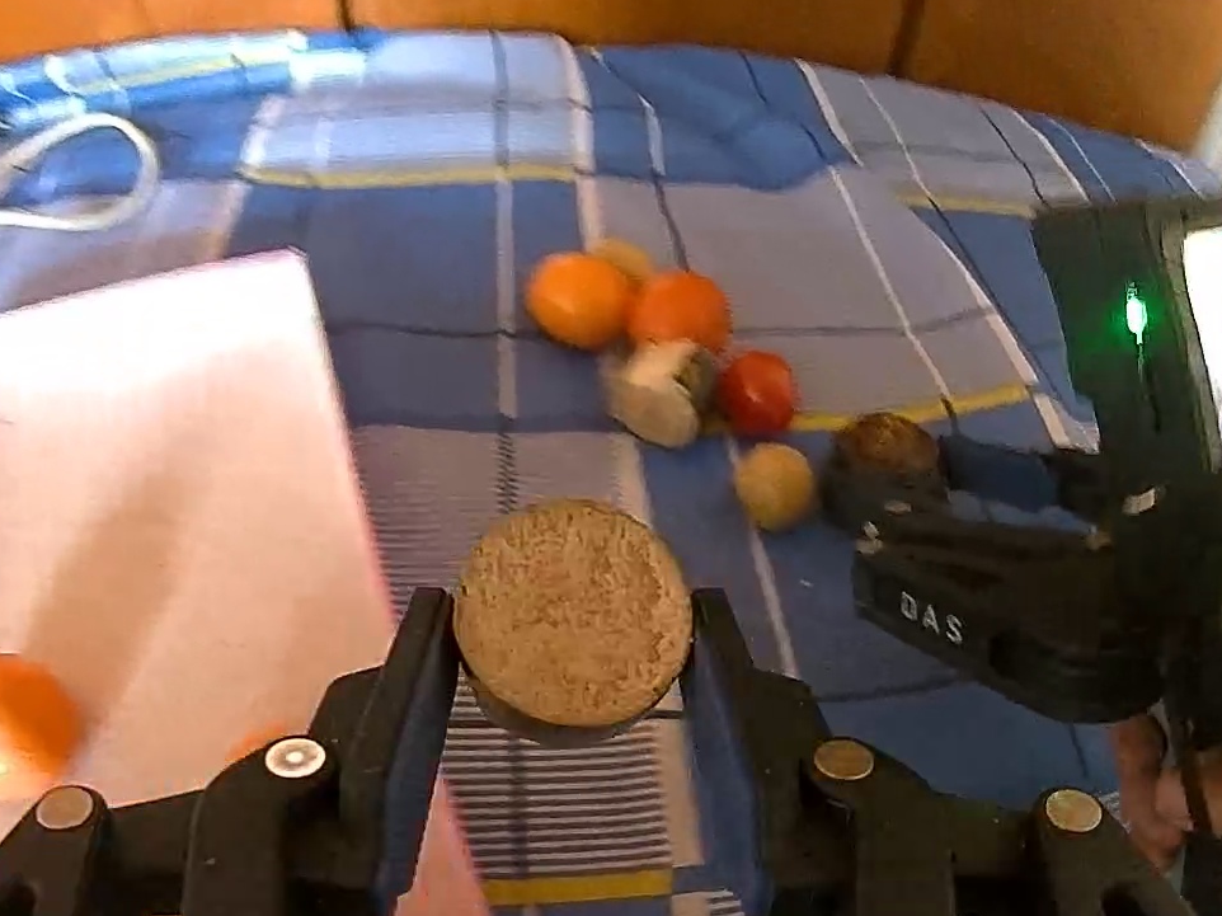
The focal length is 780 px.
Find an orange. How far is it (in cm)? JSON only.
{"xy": [581, 301], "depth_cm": 28.6}
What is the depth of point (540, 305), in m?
0.29
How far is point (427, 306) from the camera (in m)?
0.31
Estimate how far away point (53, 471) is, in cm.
23.5
